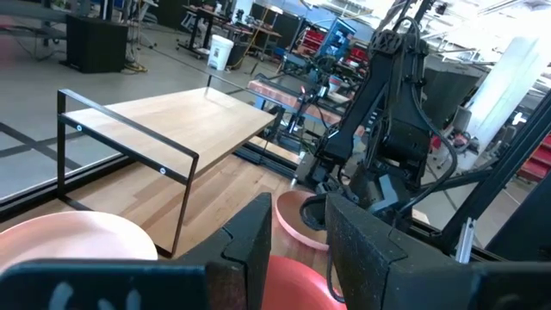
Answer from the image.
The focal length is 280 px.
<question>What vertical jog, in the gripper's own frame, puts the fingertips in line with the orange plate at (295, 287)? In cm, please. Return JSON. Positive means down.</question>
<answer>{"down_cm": 28.0}</answer>
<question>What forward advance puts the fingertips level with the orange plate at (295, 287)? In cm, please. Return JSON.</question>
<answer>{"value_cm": 23.9}</answer>
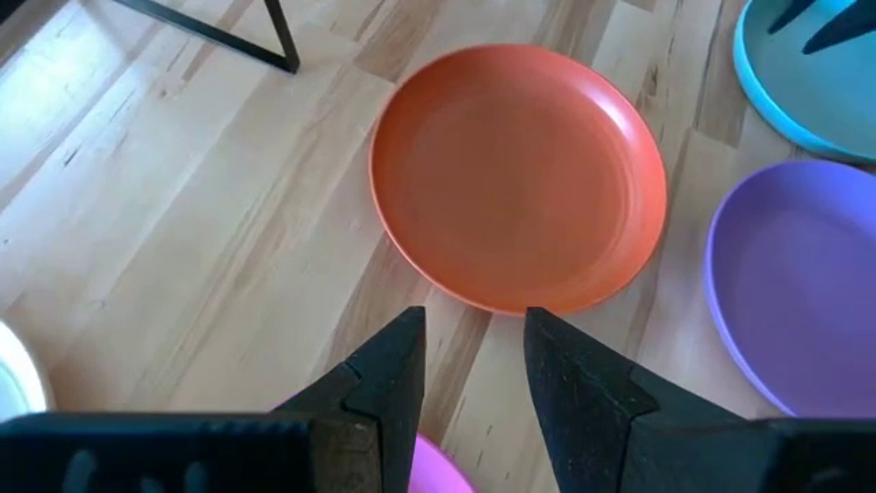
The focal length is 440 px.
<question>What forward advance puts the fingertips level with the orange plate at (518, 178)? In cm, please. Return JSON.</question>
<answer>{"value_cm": 21.8}</answer>
